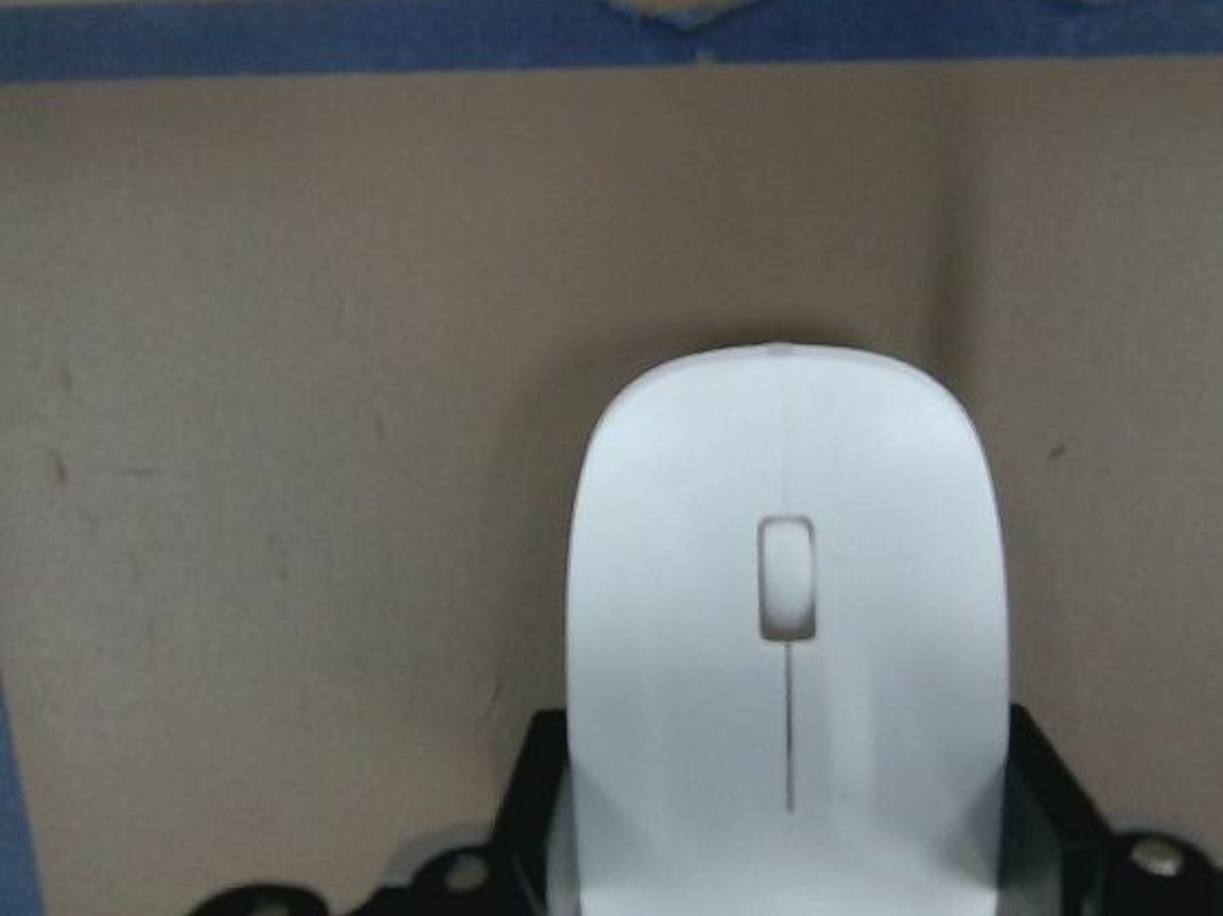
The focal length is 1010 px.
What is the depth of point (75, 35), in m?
0.136
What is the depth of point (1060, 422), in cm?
14.6
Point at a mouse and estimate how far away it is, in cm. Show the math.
Pixel: (788, 600)
Endpoints: (567, 630), (1006, 630)
Size in pixels = 1006 - 567 = 439 px
True size: about 5.7 cm
Distance from the camera = focal length * true size / size in pixels = 1010 * 5.7 / 439 = 13.1 cm
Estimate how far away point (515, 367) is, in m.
0.145
